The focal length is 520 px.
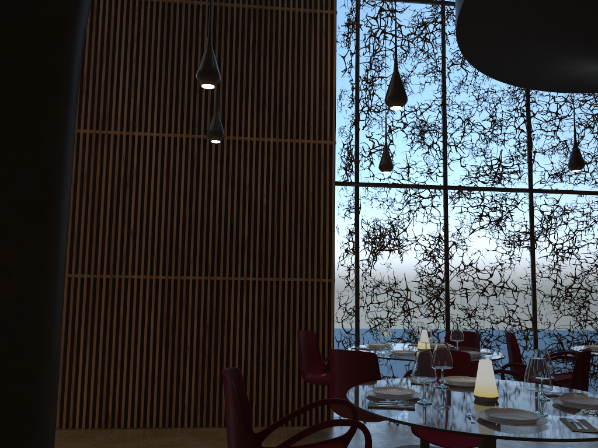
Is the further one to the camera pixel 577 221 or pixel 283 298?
pixel 577 221

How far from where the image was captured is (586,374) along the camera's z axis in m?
4.66

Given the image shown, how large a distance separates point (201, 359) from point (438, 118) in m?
4.96

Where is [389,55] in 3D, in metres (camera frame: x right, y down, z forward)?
(1.33, -2.68, 7.61)

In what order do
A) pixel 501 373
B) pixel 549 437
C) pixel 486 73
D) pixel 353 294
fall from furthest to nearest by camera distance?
pixel 353 294 > pixel 486 73 > pixel 501 373 > pixel 549 437

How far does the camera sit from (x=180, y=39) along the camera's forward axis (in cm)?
719

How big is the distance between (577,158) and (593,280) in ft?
7.86

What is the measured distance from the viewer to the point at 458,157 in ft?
25.9

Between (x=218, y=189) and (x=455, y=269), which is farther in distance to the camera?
(x=455, y=269)

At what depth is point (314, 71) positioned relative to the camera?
735 cm

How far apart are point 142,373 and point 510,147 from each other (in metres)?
6.29

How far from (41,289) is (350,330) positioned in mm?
6304

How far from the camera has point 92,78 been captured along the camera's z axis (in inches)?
274

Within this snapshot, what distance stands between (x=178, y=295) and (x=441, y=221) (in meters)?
3.96

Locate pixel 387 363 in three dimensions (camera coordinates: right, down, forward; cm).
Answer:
(127, 180, 745)

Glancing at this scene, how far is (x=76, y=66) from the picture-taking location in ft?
5.13

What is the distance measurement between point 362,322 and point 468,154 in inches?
114

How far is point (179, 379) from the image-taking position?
22.1 feet

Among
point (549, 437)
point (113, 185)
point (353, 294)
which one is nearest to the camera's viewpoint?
point (549, 437)

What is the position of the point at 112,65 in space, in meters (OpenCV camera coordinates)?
(-2.54, -2.36, 7.06)

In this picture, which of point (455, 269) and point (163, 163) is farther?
point (455, 269)

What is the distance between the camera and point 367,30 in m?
7.94

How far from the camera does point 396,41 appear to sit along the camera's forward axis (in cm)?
446
